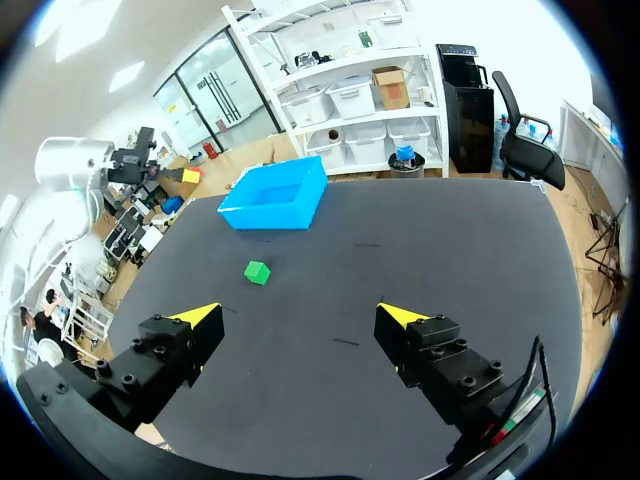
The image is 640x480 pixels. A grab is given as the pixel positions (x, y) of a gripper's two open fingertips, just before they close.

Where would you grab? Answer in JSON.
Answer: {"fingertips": [[252, 289], [265, 262]]}

